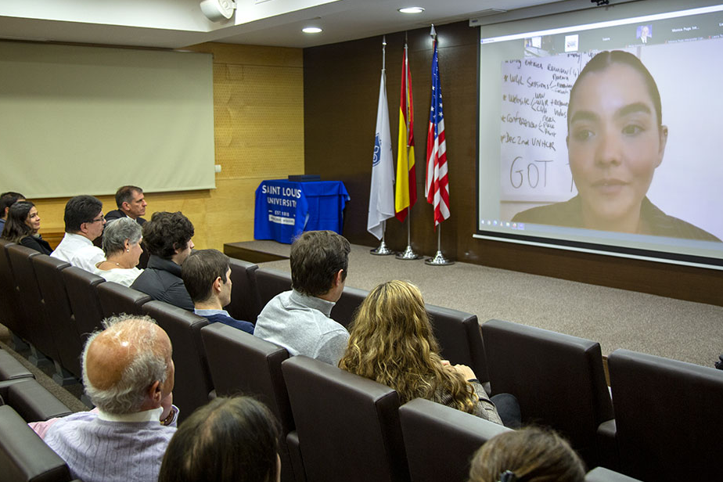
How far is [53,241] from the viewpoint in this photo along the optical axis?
688 cm

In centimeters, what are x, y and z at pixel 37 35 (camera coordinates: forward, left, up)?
(663, 333, 211)

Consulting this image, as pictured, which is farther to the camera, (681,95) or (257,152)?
(257,152)

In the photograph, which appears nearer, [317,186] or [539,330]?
[539,330]

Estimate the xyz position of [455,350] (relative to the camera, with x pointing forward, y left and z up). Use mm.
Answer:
(2755, -400, -464)

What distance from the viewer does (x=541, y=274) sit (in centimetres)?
635

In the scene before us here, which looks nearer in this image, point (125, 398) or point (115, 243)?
point (125, 398)

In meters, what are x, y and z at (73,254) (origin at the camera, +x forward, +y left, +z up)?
(4.40, 1.96, -0.09)

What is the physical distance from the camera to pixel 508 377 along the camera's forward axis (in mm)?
2489

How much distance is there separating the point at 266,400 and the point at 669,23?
4.53 meters

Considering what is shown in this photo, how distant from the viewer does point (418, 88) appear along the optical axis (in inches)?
289

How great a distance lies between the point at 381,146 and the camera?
7.49 metres

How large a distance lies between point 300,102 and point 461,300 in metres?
4.59

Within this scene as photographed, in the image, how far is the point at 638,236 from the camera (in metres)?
5.48

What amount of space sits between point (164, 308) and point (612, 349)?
2794 mm

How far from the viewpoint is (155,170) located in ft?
25.7

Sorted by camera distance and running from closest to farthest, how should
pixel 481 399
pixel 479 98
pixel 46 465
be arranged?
pixel 46 465
pixel 481 399
pixel 479 98

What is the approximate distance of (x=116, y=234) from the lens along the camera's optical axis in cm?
389

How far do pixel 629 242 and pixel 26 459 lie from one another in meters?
5.14

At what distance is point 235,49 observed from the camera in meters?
8.30

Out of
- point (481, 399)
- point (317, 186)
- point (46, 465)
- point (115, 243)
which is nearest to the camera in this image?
point (46, 465)

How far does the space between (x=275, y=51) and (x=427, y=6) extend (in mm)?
3185

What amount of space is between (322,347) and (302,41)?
6.59 m
